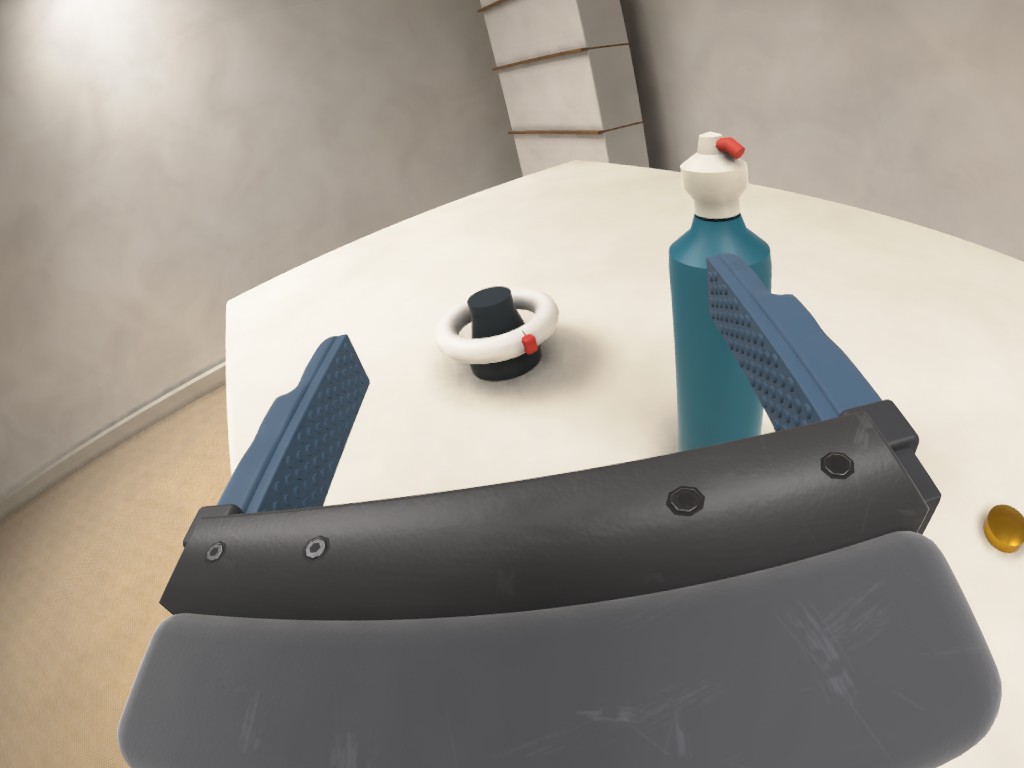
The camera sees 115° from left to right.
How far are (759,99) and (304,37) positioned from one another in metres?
2.210

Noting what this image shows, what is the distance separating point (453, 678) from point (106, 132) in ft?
9.598

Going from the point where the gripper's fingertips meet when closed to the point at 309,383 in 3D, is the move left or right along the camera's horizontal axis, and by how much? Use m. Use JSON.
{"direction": "left", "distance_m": 0.060}

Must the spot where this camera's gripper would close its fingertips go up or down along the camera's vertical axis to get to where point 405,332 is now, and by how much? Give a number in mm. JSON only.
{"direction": "up", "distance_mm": 48}

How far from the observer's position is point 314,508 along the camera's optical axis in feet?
0.241

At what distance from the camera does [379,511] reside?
0.070 meters

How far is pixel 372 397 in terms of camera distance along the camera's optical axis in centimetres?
53.3

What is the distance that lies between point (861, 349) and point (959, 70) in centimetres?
146.7

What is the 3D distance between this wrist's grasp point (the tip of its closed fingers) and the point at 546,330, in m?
0.319

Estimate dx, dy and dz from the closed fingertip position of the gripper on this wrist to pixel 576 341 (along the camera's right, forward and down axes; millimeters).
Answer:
(64, 380, -26)

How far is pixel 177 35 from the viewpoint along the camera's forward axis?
1721mm

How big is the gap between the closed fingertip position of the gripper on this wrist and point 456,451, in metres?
0.294

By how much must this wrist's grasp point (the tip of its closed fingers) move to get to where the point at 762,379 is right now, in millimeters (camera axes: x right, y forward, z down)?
(54, -43, 18)

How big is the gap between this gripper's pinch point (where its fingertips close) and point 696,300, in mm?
144

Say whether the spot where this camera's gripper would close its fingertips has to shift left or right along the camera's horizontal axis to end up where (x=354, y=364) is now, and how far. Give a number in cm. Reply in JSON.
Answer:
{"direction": "left", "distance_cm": 5.4}

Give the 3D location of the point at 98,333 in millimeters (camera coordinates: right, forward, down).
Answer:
(-2234, 2107, -273)

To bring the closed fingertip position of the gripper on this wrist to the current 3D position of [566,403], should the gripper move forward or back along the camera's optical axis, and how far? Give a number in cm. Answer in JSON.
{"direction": "forward", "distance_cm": 29.8}

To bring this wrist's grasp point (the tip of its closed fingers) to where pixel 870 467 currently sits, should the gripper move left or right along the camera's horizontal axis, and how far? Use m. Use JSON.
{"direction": "right", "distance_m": 0.041}

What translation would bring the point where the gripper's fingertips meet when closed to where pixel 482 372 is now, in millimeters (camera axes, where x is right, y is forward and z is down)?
(-34, 353, 7)

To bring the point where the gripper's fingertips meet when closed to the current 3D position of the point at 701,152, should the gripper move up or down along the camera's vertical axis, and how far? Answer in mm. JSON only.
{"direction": "up", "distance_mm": 99}
